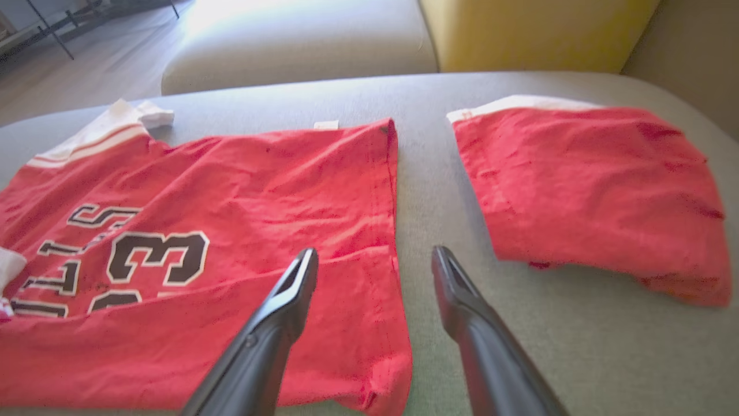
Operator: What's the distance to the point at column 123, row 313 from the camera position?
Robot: Maybe 177 millimeters.
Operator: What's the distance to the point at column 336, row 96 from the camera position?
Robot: Maybe 336 millimeters.
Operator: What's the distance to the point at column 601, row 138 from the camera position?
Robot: Maybe 186 millimeters.
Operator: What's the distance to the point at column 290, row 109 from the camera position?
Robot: Maybe 321 millimeters.
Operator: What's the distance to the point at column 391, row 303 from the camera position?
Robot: Maybe 166 millimeters.
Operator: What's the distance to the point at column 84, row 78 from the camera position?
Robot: Maybe 1415 millimeters.
